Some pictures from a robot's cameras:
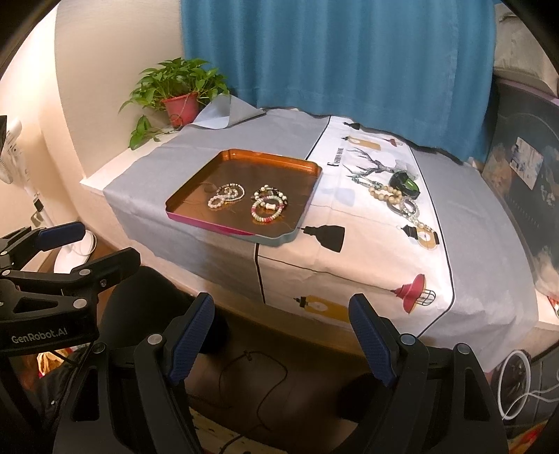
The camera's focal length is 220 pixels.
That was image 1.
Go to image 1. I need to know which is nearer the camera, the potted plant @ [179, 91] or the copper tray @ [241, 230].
copper tray
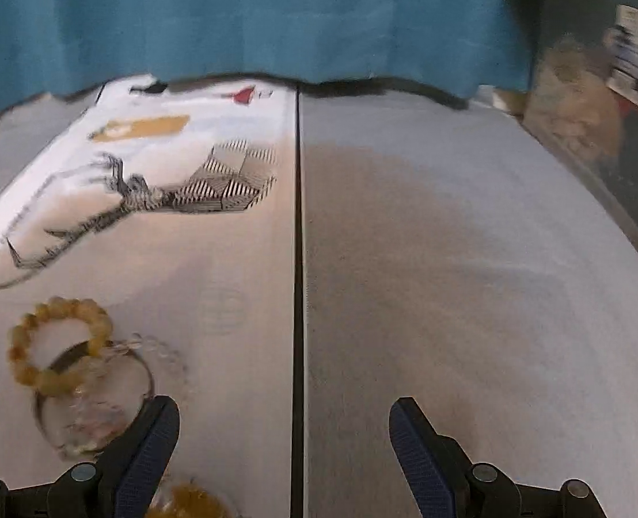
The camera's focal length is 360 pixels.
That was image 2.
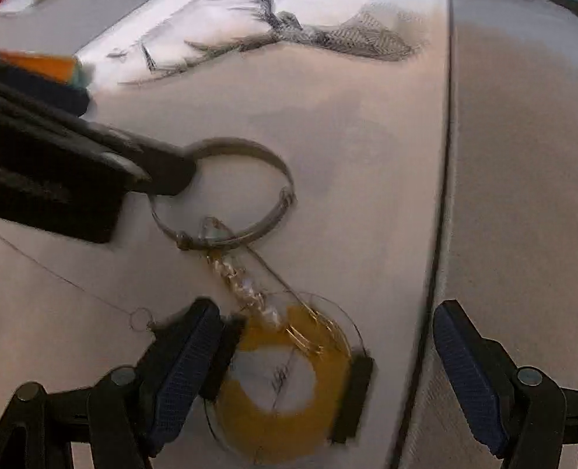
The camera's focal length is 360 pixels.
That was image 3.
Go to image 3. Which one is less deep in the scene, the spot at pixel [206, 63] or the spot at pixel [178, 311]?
spot at pixel [178, 311]
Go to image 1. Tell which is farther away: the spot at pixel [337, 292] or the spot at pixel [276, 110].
spot at pixel [276, 110]
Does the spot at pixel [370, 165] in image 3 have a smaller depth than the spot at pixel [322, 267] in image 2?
yep
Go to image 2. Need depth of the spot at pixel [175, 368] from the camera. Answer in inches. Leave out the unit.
5.9
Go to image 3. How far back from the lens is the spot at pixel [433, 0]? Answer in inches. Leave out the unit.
11.7
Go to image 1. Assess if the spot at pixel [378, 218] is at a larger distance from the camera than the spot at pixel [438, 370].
yep
